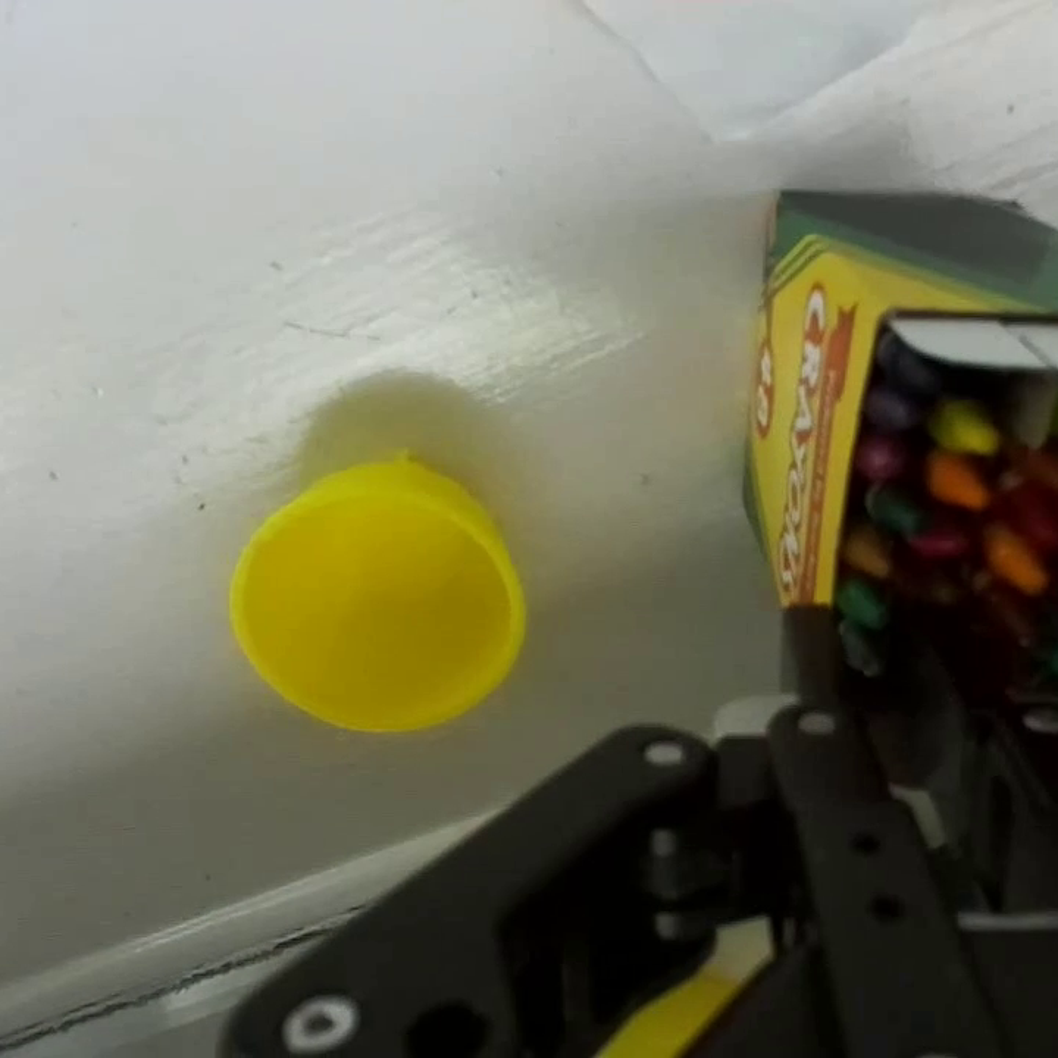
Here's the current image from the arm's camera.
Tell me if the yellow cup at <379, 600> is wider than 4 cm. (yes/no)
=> Yes.
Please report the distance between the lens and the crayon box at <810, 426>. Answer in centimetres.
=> The depth is 19.1 cm.
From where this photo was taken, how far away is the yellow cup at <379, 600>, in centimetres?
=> About 25.4 cm from the camera.
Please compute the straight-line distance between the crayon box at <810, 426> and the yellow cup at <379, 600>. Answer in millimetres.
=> I'd say 118 mm.
